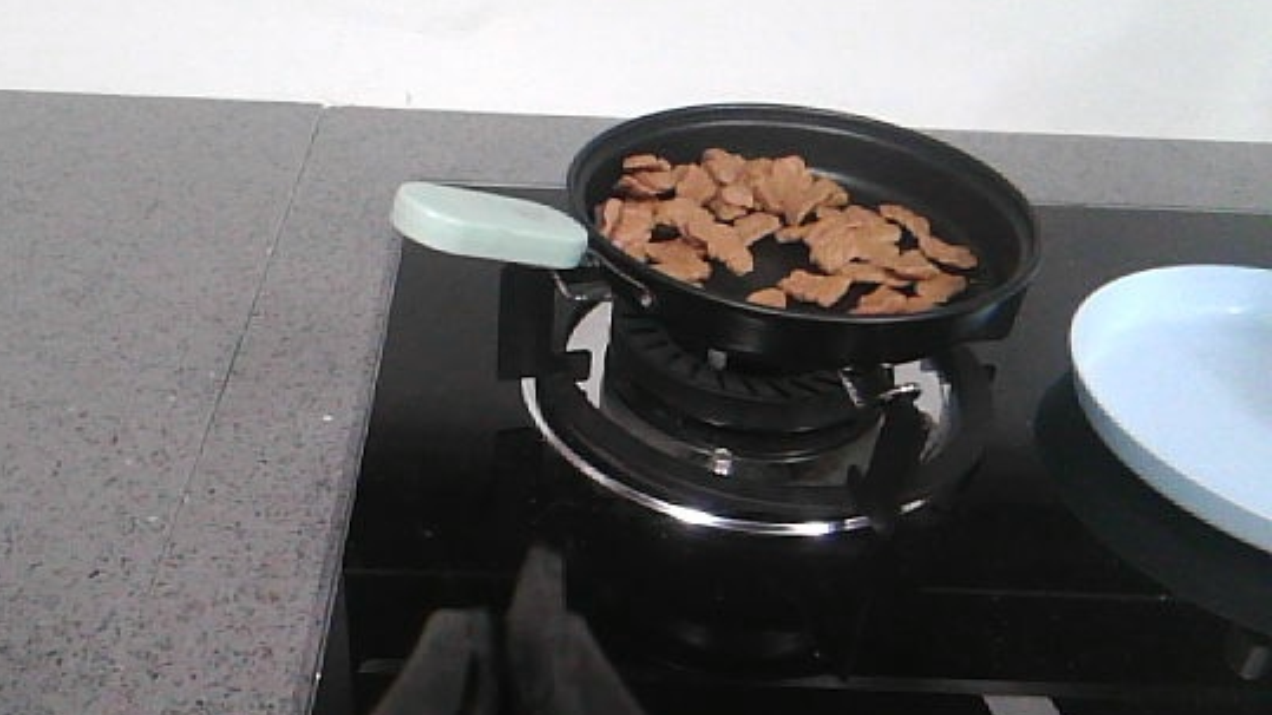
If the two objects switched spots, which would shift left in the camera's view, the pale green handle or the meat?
the meat

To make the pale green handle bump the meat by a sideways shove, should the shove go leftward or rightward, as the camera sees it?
rightward

